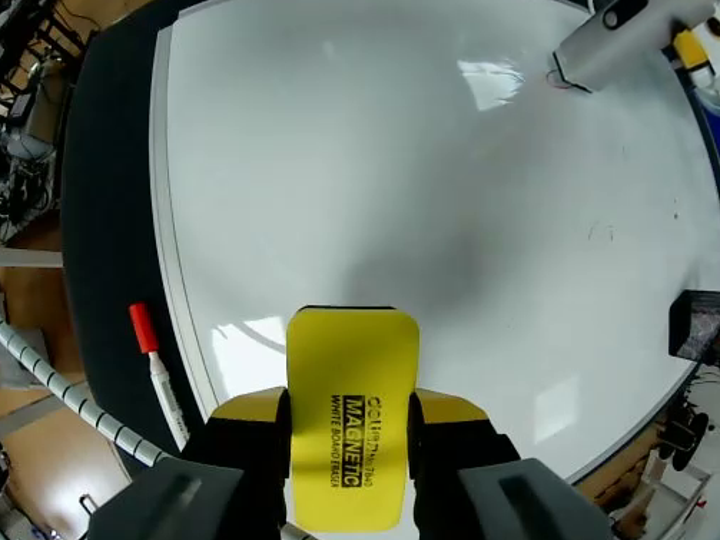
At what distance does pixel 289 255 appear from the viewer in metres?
0.19

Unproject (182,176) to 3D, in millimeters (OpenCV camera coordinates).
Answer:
(-130, -68, 186)

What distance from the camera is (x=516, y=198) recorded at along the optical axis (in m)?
0.20

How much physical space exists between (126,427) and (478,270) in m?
0.32

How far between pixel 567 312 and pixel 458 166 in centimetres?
15.0

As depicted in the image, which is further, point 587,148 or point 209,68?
point 587,148

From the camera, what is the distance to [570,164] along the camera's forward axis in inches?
8.19

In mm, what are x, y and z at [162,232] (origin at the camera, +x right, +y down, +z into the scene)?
(-144, -26, 185)

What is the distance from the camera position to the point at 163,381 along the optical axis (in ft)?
0.59

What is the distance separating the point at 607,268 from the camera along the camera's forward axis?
21.1cm

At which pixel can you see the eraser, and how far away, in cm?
(351, 411), 10.0 cm

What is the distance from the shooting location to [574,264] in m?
0.21

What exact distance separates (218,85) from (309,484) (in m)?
0.27

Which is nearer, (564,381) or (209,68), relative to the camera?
(209,68)

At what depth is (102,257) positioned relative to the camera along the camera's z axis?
183mm

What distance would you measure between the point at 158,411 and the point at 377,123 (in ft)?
0.93

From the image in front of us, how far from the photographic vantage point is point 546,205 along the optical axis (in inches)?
8.09
